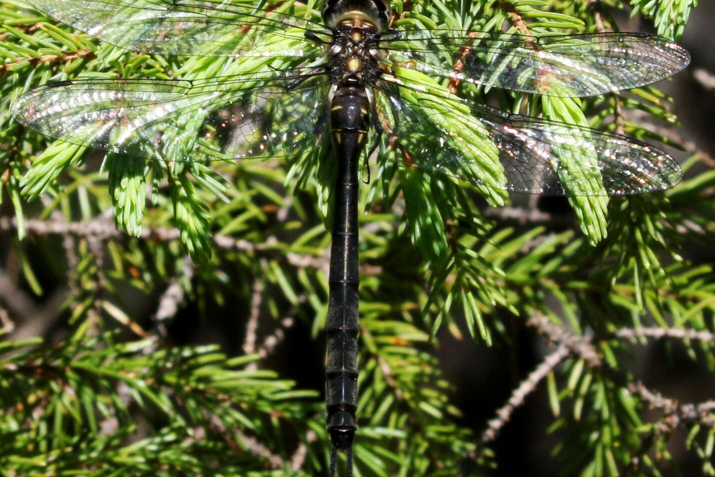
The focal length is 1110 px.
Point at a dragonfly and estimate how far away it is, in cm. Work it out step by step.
Pixel: (345, 109)
Endpoints: (26, 93), (679, 165)
Size in the image = √((679 - 26)² + (165 - 93)²) = 657 px
Physical size ≈ 6.5 cm
Depth = focal length × physical size / size in the image = 1110 × 6.5 / 657 = 11.0 cm
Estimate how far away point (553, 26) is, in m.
0.104
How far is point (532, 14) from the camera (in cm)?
10.1
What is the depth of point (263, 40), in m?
0.111
